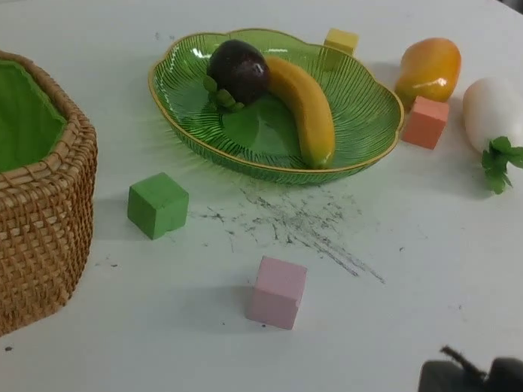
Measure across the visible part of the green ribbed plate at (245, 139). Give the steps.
Real size ≈ 24.5 cm
Edge pixels: (153, 67), (394, 146)
Apparent size = √((394 − 153)² + (146 − 67)²) = 254 px
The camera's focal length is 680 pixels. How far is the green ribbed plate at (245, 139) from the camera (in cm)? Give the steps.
Distance from the camera = focal length × real size ÷ apparent size = 680 × 24.5 ÷ 254 = 65.6 cm
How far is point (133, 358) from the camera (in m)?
0.464
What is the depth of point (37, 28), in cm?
78.0
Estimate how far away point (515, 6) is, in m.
1.306
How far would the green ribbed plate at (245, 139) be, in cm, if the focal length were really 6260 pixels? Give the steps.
Distance from the camera = focal length × real size ÷ apparent size = 6260 × 24.5 ÷ 254 = 603.8 cm
